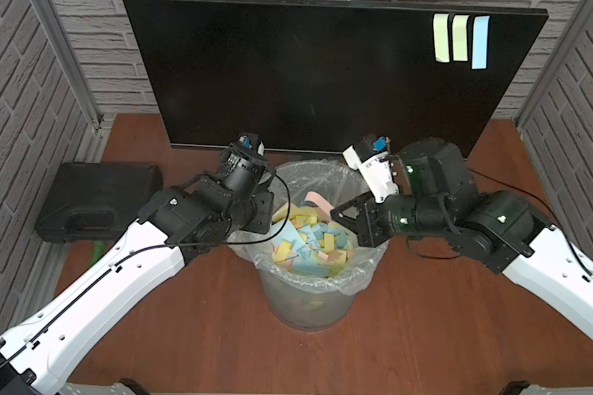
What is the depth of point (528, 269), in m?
0.462
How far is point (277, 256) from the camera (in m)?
0.824
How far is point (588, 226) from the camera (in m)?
1.003
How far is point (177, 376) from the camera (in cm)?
82.5
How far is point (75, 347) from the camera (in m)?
0.424
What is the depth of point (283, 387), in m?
0.806
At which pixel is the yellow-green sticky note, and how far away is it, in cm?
(460, 22), 65.1 cm
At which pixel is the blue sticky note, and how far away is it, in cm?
(481, 23), 64.6 cm
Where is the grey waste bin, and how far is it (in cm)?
(296, 306), 77.0 cm
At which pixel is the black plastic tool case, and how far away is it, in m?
(78, 207), 0.959 m
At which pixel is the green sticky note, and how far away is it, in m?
(440, 20), 0.649 m
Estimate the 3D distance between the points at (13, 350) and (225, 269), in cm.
55.8
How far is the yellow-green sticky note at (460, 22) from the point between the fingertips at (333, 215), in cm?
34.1
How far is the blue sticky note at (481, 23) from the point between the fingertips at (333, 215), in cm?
35.5
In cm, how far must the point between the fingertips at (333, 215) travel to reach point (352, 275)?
9.7
